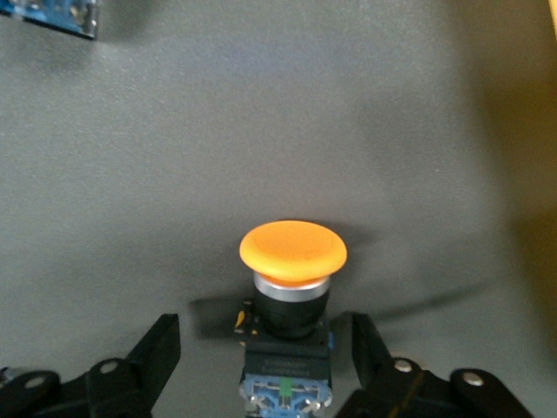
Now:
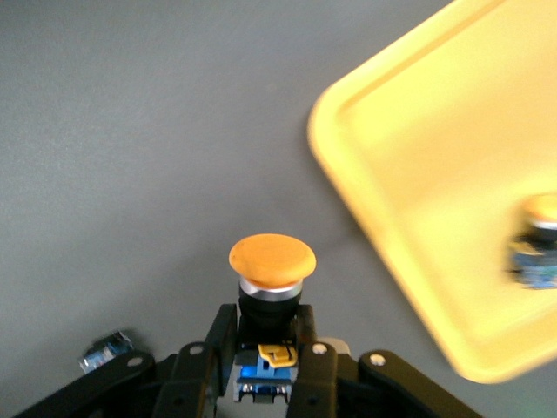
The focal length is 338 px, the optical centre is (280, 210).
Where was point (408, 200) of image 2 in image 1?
out of view
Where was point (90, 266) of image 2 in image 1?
out of view
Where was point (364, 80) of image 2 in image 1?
out of view
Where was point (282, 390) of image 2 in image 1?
moved
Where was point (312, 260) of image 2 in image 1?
moved
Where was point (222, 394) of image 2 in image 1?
on the gripper
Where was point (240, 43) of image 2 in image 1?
out of view
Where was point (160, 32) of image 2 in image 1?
out of view
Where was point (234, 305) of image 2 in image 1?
on the gripper
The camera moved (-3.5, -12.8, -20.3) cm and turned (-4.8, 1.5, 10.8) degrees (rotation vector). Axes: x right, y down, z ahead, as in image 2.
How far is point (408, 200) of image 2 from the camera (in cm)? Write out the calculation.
In image 1: out of view, so can't triangulate
Estimated depth: about 29.3 cm
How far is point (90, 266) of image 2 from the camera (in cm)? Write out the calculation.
In image 1: out of view, so can't triangulate
Estimated depth: about 30.8 cm
